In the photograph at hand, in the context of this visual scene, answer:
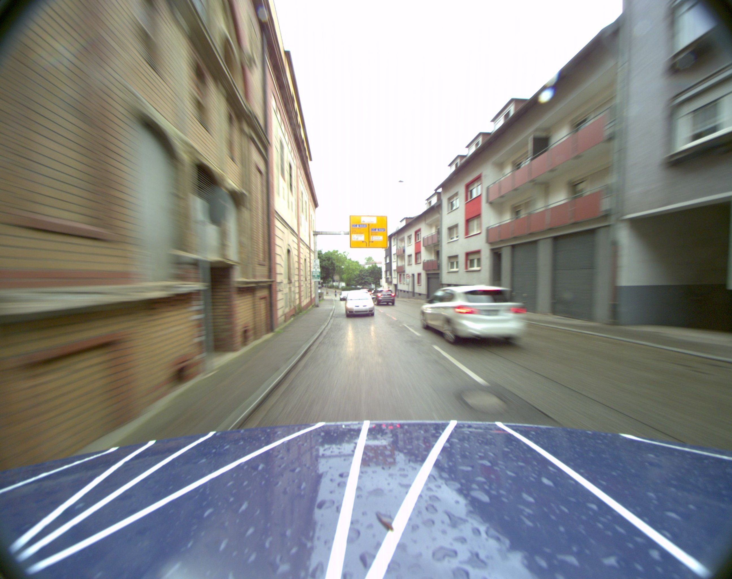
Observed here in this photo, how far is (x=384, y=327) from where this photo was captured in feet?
36.1

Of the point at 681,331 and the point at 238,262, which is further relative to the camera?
the point at 681,331

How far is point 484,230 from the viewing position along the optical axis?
725 inches

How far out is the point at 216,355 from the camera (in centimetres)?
579

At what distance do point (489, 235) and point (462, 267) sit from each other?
15.5 feet

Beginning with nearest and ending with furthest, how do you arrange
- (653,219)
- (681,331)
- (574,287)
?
(681,331), (653,219), (574,287)

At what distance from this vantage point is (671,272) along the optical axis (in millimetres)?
9208

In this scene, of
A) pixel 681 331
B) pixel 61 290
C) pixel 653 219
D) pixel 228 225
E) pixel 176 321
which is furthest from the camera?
pixel 653 219

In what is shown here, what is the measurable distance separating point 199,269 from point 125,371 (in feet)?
6.43

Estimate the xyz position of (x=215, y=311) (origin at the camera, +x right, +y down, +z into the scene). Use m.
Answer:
(-3.44, 0.45, 5.83)

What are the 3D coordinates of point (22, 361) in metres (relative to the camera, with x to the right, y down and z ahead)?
(-2.58, 0.51, 1.93)

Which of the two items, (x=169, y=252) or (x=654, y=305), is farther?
(x=654, y=305)

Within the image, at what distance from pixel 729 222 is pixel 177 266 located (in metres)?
16.9

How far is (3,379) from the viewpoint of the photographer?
183 cm

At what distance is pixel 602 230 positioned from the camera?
9.99 metres

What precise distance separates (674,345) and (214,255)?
39.0ft

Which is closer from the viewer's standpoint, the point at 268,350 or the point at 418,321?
the point at 268,350

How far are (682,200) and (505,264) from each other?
28.9ft

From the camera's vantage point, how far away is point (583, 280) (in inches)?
434

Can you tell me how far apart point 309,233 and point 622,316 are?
1996 cm

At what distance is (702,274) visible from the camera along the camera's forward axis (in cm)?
931

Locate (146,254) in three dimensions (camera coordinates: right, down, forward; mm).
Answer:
(-3153, -533, 3660)

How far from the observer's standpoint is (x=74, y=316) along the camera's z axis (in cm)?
216
